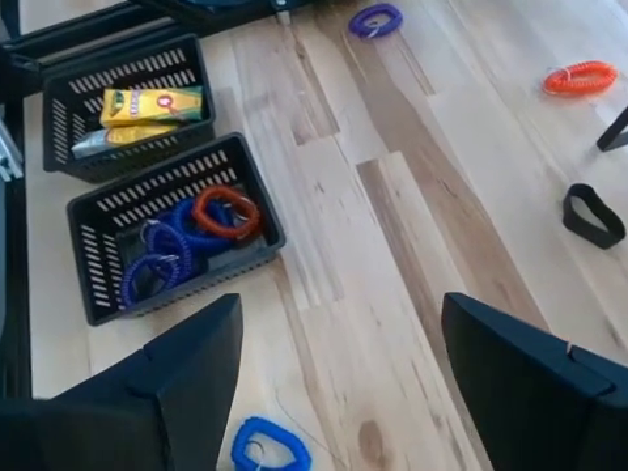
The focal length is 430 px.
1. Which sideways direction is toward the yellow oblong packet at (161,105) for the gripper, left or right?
Left.
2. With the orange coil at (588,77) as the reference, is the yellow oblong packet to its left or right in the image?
Left.
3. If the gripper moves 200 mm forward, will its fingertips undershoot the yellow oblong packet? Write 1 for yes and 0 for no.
1
